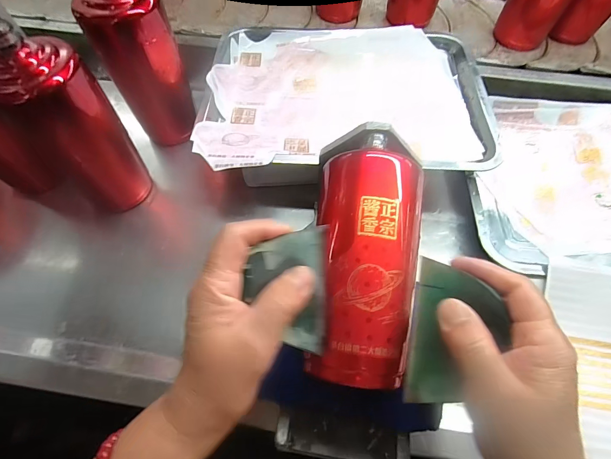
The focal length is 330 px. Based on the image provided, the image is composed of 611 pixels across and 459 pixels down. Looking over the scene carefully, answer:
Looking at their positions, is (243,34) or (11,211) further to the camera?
(243,34)

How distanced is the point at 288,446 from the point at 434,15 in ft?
2.16

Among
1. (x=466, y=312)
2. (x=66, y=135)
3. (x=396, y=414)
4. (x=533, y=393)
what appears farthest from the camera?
(x=66, y=135)

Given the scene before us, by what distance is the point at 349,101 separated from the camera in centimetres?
42.9

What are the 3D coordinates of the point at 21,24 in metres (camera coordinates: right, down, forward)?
(-0.422, -0.305, 0.489)

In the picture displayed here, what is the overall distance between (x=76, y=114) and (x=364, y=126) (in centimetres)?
26.4

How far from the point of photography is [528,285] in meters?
0.19

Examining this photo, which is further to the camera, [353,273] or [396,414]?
[396,414]

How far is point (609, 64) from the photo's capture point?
0.50m

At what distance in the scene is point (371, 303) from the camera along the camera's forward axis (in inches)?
8.64

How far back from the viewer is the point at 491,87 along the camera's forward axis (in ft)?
1.62

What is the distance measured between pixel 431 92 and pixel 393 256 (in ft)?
1.00

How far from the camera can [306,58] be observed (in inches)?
18.30

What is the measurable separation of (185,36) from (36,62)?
29.4 cm

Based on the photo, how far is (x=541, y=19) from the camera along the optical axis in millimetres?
484

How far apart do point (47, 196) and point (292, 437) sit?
41.8cm

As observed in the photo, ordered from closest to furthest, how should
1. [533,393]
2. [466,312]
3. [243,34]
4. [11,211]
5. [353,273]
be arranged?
[533,393]
[466,312]
[353,273]
[11,211]
[243,34]

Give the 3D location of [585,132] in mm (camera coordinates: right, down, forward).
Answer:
(385, -134, 451)

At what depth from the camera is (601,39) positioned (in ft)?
1.79

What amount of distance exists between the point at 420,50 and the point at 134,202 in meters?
0.44

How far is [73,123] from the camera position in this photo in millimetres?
307

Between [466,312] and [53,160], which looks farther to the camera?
[53,160]

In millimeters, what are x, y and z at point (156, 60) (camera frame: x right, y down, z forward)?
(-165, -186, 362)
